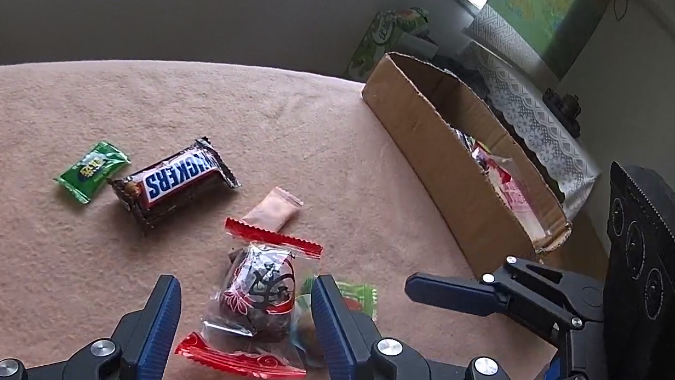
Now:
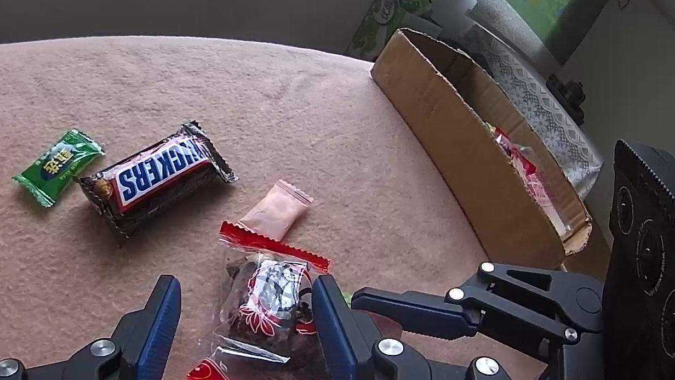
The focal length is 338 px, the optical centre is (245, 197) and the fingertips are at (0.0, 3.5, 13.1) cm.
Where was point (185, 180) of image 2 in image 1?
[198, 185]
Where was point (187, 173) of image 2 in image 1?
[199, 178]
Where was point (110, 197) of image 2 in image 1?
[139, 195]
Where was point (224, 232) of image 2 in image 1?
[229, 227]
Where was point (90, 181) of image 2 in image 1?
[122, 182]
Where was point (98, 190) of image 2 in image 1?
[129, 190]
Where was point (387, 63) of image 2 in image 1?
[375, 85]
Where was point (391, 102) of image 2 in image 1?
[379, 120]
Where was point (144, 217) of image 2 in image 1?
[165, 212]
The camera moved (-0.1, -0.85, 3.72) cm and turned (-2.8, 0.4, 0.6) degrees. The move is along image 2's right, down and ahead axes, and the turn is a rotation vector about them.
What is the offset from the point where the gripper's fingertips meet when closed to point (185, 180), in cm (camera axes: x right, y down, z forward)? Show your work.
In image 1: (198, 185)
Lens distortion: too large to triangulate
Estimated depth ≈ 15.2 cm
Right of the camera = (x - centre x) × depth / focal length = (185 - 245) × 15.2 / 338 = -2.7 cm
Down from the camera = (y - centre y) × depth / focal length = (180 - 197) × 15.2 / 338 = -0.8 cm
Offset = (right, down, depth) - fingertips = (-2.7, -0.8, 15.2) - (0.0, 3.5, 13.1) = (-2.7, -4.3, 2.1) cm
Is that point where the fingertips would close? no
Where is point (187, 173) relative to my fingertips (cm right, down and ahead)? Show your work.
In image 1: (199, 178)
Lens distortion: small
With the camera's turn undone = (199, 178) rotated by (2.8, -0.4, -0.6) degrees = (196, 162)
Disparity in y = 162 - 173 = -11 px
Pixels from centre = 162 - 197 = -35 px
Depth = (focal length × move down - pixels from centre × move ahead) / disparity = (338 × (-0.85) - (-35) × 3.72) / (-11) = (-287.3 - (-130.2)) / (-11) = -157.1 / (-11) = 14.3 cm
Right of the camera = (x - centre x) × depth / focal length = (187 - 245) × 14.3 / 338 = -2.5 cm
Down from the camera = (y - centre y) × depth / focal length = (173 - 197) × 14.3 / 338 = -1.0 cm
Offset = (right, down, depth) - fingertips = (-2.5, -1.0, 14.3) - (0.0, 3.5, 13.1) = (-2.5, -4.5, 1.2) cm
Is that point where the fingertips would close? no
